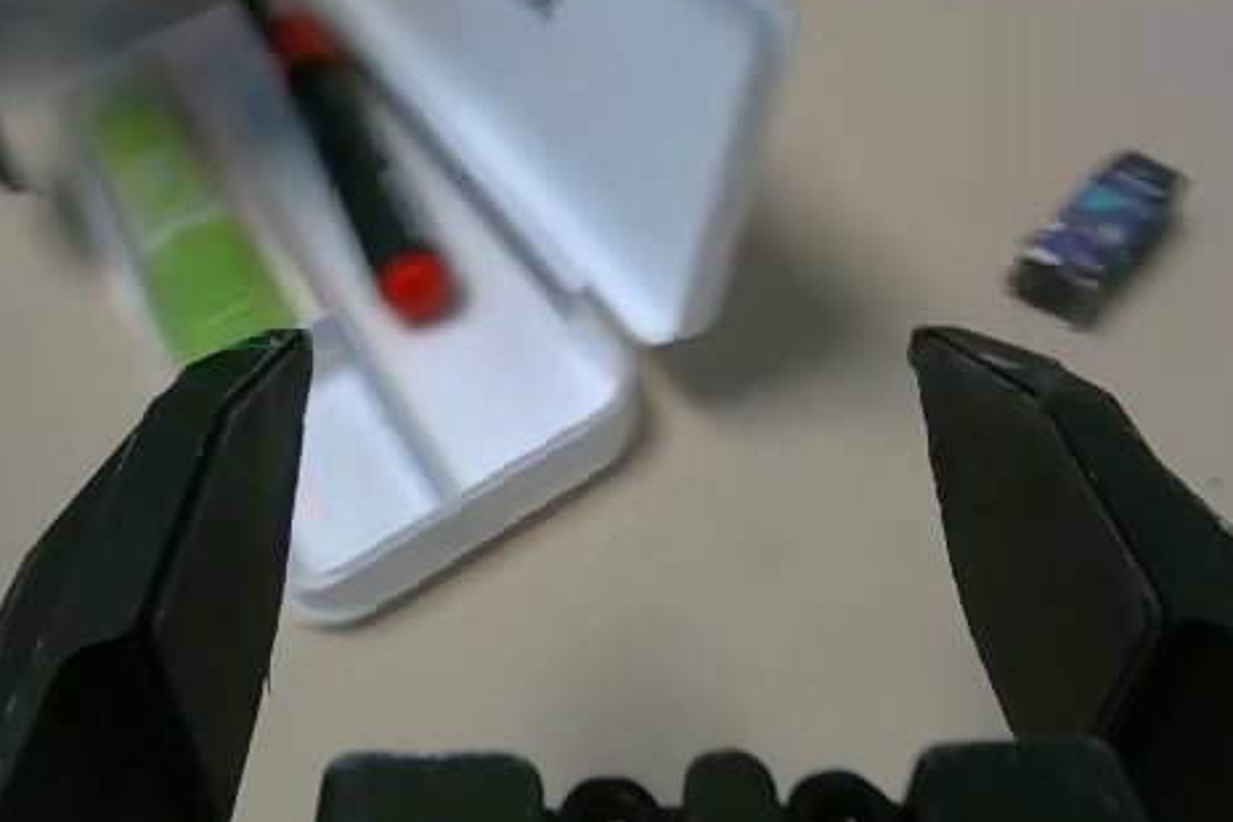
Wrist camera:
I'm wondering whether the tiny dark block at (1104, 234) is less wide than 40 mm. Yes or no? yes
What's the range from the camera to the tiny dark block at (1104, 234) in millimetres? 226 mm
